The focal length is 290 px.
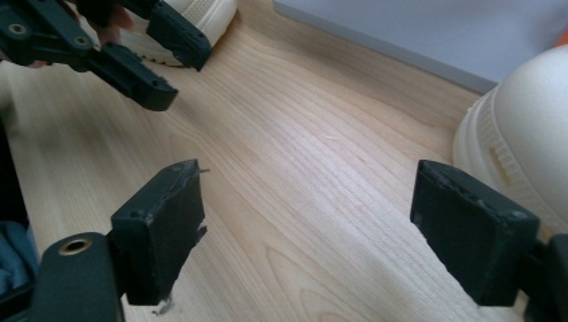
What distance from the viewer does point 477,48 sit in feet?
0.644

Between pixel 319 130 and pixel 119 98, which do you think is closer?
pixel 319 130

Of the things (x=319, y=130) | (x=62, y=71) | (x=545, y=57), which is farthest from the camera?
(x=62, y=71)

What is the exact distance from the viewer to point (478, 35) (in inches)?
7.95

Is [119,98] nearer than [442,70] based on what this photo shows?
No

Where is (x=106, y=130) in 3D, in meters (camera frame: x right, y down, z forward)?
(-0.160, -0.027, 0.262)

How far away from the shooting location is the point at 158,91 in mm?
152

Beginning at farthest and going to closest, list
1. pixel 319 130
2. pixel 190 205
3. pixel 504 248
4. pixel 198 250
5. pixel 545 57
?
pixel 319 130 > pixel 198 250 > pixel 545 57 > pixel 190 205 > pixel 504 248

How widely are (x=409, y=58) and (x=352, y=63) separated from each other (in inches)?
1.62

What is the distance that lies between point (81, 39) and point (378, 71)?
188mm

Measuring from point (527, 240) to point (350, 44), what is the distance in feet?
0.699

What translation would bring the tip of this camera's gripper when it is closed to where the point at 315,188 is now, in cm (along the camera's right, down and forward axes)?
(1.1, 1.1, 7.2)

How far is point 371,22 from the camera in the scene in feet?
0.778

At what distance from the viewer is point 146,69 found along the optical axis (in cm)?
15.4

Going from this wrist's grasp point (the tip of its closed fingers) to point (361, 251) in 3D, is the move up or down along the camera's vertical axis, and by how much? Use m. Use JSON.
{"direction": "down", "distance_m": 0.043}

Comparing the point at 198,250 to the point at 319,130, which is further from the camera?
the point at 319,130

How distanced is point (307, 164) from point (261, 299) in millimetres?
86

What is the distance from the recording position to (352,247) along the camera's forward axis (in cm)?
16.1

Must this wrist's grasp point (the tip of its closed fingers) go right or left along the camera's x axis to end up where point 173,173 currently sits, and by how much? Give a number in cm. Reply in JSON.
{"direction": "left", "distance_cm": 4.1}

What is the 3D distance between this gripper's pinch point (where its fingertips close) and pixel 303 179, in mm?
78

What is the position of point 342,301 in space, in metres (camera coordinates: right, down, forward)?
(0.030, 0.072, 0.149)

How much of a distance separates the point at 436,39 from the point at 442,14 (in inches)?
1.16

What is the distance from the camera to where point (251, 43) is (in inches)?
10.78

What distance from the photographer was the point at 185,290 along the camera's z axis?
171 mm

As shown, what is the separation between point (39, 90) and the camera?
1.065 ft

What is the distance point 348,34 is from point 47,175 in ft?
0.937

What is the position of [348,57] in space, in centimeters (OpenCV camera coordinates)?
(5.3, -8.4, 23.5)
